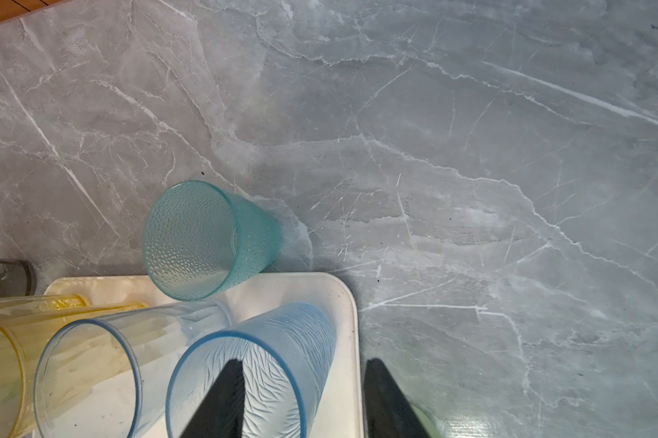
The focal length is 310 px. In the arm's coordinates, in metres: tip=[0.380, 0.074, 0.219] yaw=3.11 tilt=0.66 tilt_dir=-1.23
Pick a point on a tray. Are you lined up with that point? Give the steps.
Tray: at (336, 437)
Spot straight below the gripper: (365, 287)
Gap right in the picture: about -0.030 m
Gap up in the picture: about -0.126 m
Picture right, in the arm's axes = (cos(yaw), sin(yaw)) = (cos(3.11), sin(3.11)) = (-1.000, 0.032)
Picture up, in the arm's axes = (-sin(yaw), cos(yaw)) = (-0.032, -1.000)
Move = gap right * picture right + gap up * picture up = -0.030 * (-1.000, 0.032) + (-0.126) * (-0.032, -1.000) = (0.034, 0.125) m
Goal = tip + move = (0.380, 0.074) + (0.034, 0.125) = (0.414, 0.199) m
Length of the move = sqrt(0.034^2 + 0.125^2) = 0.130 m
Lined up (within 0.02 m)? 0.130 >= 0.02, so no
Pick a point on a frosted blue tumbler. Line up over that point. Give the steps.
Frosted blue tumbler: at (199, 226)
Spot straight below the gripper: (365, 287)
Gap right in the picture: about -0.105 m
Gap up in the picture: about 0.050 m
Picture right, in the arm's axes = (cos(yaw), sin(yaw)) = (cos(3.11), sin(3.11)) = (-1.000, 0.032)
Picture up, in the arm's axes = (-sin(yaw), cos(yaw)) = (-0.032, -1.000)
Move = gap right * picture right + gap up * picture up = -0.105 * (-1.000, 0.032) + 0.050 * (-0.032, -1.000) = (0.103, -0.053) m
Goal = tip + move = (0.380, 0.074) + (0.103, -0.053) = (0.483, 0.021) m
Length of the move = sqrt(0.103^2 + (-0.053)^2) = 0.116 m
Lined up before moving (within 0.02 m)? 0.116 >= 0.02, so no
